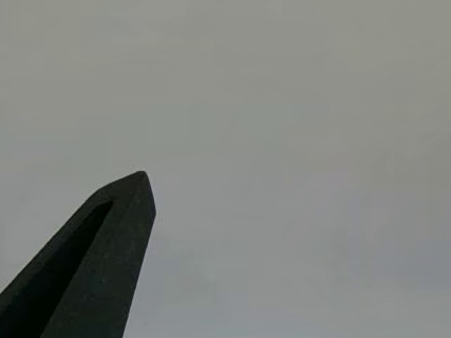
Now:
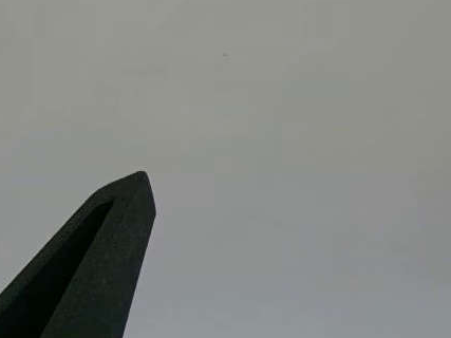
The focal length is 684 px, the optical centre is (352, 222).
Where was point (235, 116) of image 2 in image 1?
[234, 115]
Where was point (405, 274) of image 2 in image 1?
[404, 274]
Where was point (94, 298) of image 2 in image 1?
on the gripper
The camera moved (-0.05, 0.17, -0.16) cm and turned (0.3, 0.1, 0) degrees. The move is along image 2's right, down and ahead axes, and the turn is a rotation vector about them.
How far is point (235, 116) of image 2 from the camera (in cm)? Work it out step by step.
In image 1: (234, 115)
Lens distortion: small
With the camera's turn undone = (234, 115) rotated by (-0.3, -0.1, 0) degrees = (233, 119)
Disparity in y = 119 - 116 = 3 px, too small to triangulate
Estimated depth ≈ 44.6 cm
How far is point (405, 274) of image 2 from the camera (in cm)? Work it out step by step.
In image 1: (404, 274)
Lens distortion: small
With the camera's turn undone = (404, 274) rotated by (-0.3, -0.1, 0) degrees = (403, 278)
Disparity in y = 278 - 274 = 4 px, too small to triangulate
Estimated depth ≈ 35.7 cm
